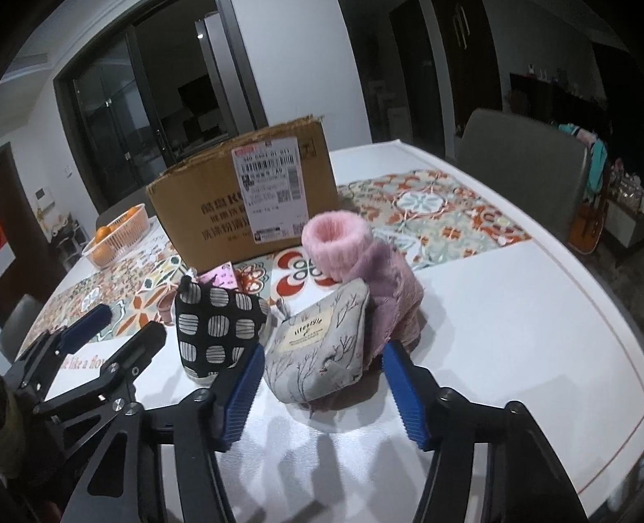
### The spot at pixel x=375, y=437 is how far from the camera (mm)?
134 mm

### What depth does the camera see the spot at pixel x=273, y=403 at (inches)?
6.7 in

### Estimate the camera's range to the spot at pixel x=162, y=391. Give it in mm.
191 mm

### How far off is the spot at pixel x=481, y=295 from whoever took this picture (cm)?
20.1 cm

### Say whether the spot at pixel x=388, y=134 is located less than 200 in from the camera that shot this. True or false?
true

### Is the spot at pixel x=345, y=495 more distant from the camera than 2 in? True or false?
true

